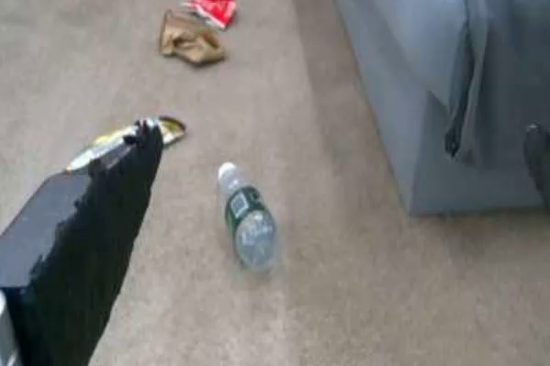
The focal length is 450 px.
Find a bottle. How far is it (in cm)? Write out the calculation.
Pixel: (246, 228)
Endpoints: (230, 162), (266, 269)
Size in the image = sqrt((266 - 230)^2 + (269 - 162)^2) = 113 px
True size ≈ 16.3 cm
Depth = focal length * true size / size in the image = 450 * 16.3 / 113 = 64.9 cm
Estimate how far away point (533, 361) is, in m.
0.57
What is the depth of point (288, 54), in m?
1.07
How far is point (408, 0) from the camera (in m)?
0.59
